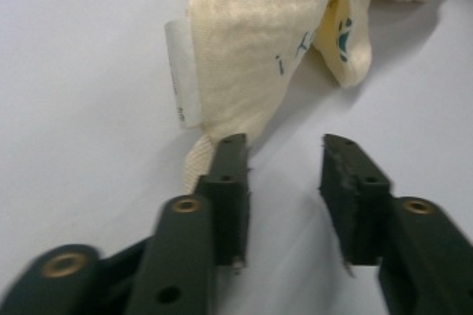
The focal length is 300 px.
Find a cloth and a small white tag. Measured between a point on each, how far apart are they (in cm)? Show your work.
Cloth: at (256, 35), depth ≈ 8.8 cm
Small white tag: at (177, 28), depth ≈ 8.1 cm
Gap across the image ≈ 2.1 cm
Depth gap = 8.8 − 8.1 = 0.7 cm
Total distance = √(gap across the image² + depth gap²) = √(2.1² + 0.7²) = 2.2 cm
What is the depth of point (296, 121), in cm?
13.3
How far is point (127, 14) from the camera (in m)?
0.15
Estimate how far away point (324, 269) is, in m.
0.10
